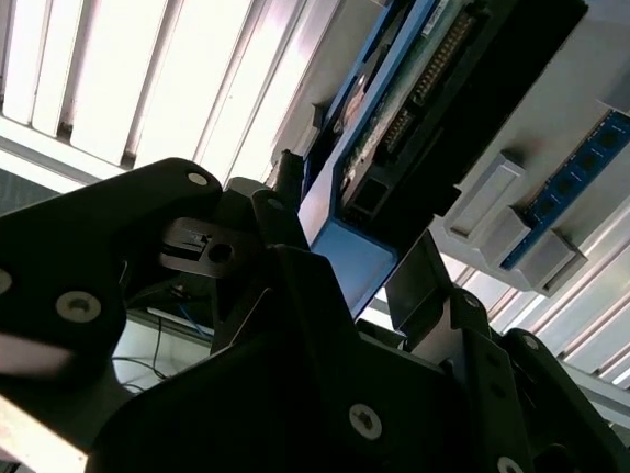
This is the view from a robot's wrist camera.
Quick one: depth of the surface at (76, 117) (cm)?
26.1 centimeters from the camera.
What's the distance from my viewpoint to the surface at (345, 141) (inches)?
Depth: 5.6 inches.
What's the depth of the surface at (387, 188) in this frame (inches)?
I'd estimate 4.3 inches.
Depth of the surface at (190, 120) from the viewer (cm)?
Looks like 25.9 centimeters.
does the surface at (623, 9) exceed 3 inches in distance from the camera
yes
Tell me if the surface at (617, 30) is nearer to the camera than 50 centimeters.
yes
